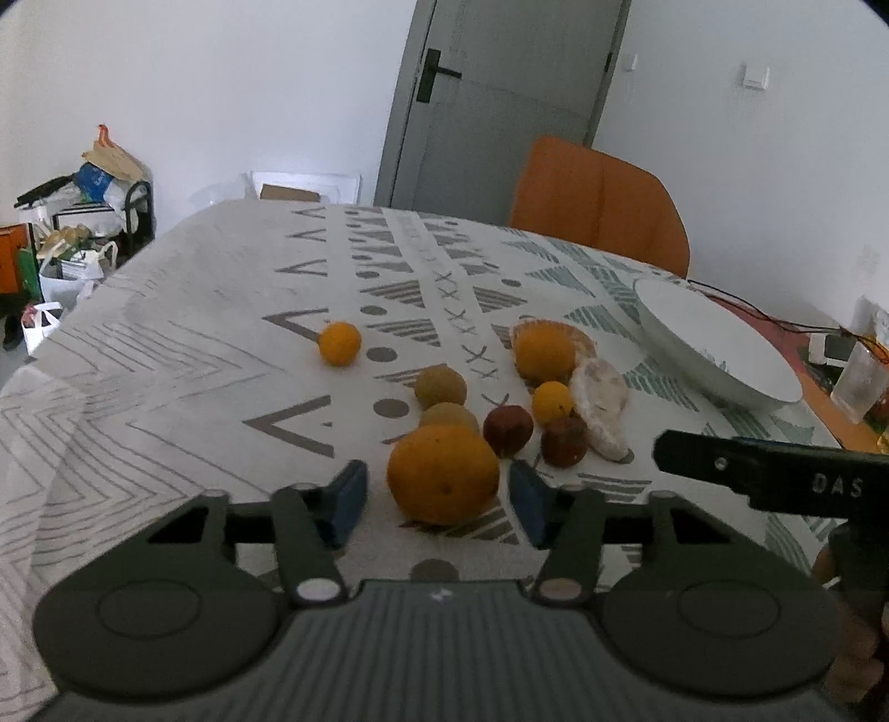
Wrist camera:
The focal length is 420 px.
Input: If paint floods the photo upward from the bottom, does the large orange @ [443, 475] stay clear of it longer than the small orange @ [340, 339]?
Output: no
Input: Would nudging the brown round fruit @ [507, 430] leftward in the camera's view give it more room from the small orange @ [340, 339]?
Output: no
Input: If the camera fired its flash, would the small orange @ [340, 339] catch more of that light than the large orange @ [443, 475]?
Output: no
